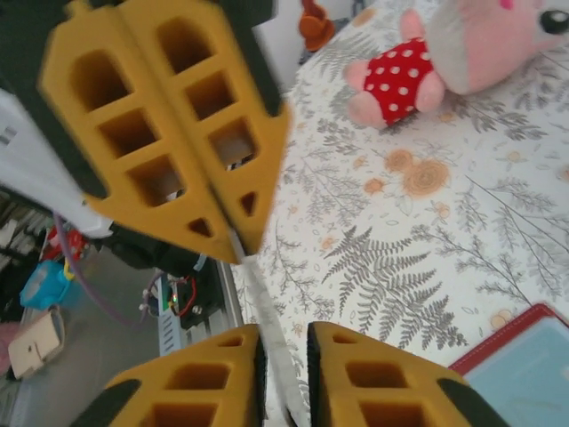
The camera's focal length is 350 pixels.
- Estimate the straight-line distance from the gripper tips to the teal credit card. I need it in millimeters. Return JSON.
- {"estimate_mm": 215}
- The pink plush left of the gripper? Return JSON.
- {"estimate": false}
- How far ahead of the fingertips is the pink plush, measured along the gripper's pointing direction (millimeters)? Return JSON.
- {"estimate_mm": 281}
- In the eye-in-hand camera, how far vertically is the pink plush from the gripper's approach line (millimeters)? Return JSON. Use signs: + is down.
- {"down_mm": -71}
